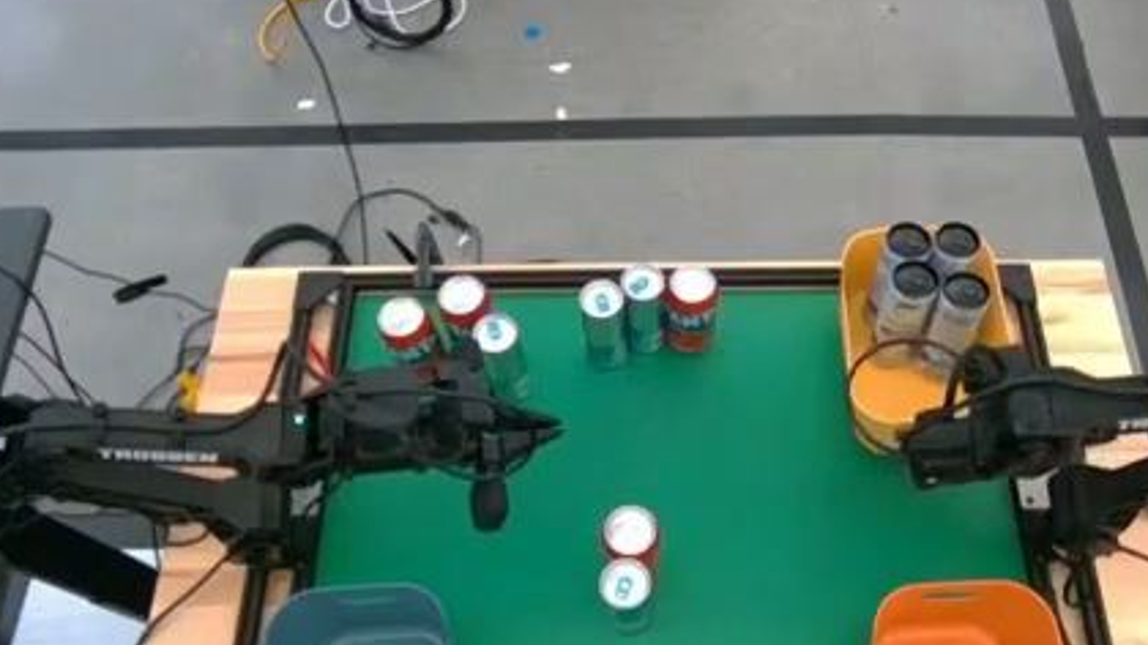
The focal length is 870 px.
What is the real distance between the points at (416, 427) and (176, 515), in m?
0.271
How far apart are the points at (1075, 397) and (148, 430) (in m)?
0.768
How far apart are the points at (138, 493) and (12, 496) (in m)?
0.110
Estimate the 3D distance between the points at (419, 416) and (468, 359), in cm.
7.8
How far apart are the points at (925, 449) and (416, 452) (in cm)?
46.7
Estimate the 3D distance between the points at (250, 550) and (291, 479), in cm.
19.6
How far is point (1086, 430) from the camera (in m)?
0.700
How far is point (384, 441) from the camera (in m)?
0.755
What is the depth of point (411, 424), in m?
0.810
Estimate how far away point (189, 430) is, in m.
0.744
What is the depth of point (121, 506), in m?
0.822
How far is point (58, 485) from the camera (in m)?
0.760
